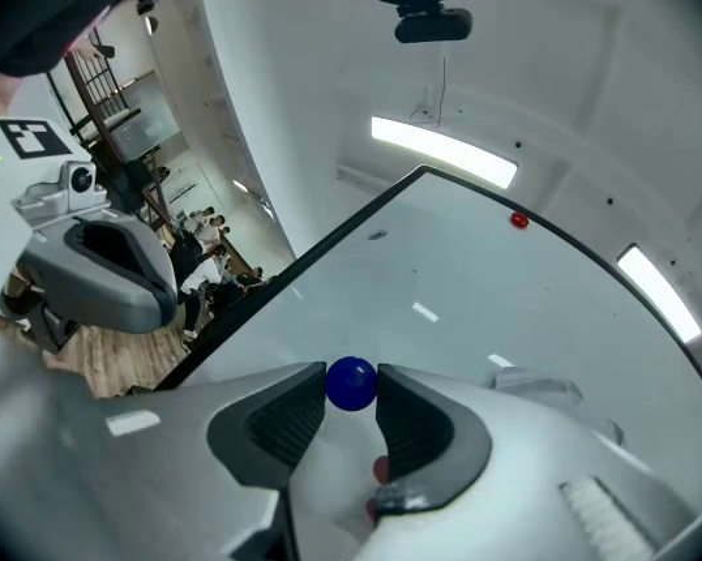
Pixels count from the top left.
Q1. Report the depth value at the blue magnet at (351, 384). No need to be exact.
A1. In this image, the depth of the blue magnet at (351, 384) is roughly 110 millimetres.

Q2. Which one is closer to the lens, the spot at (248, 188) or the spot at (289, 107), in this image?
A2. Of the spot at (248, 188) and the spot at (289, 107), the lower depth value goes to the spot at (289, 107).

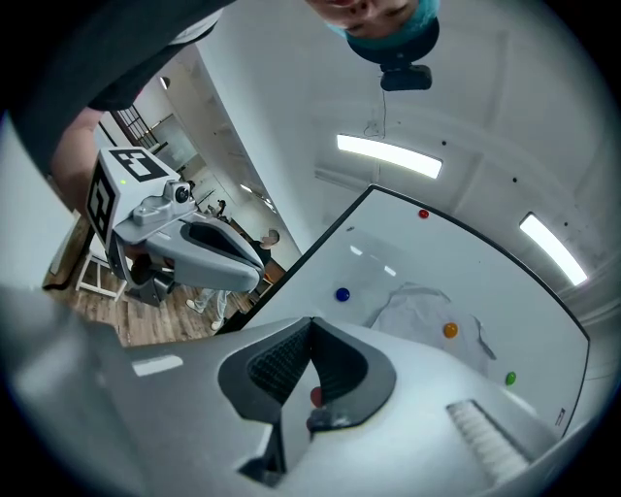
Q3. Report the depth value at the red magnet at (424, 215). No need to be exact.
A3. In this image, the depth of the red magnet at (424, 215) is roughly 373 millimetres.

Q4. Which one is closer to the lens, the spot at (432, 164) or the spot at (374, 162), in this image?
A4. Of the spot at (432, 164) and the spot at (374, 162), the lower depth value goes to the spot at (432, 164).

